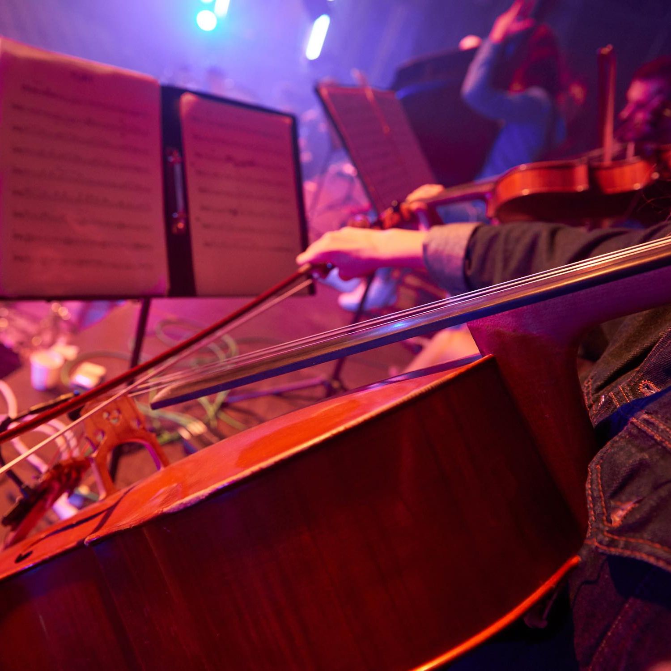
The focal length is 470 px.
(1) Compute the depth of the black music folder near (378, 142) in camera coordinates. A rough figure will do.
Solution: It's about 1021 mm away.
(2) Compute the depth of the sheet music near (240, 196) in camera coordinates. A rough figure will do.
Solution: It's about 747 mm away.
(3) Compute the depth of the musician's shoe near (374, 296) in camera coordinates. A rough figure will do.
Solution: It's about 1386 mm away.
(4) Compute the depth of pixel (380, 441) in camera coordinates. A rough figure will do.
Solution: It's about 350 mm away.
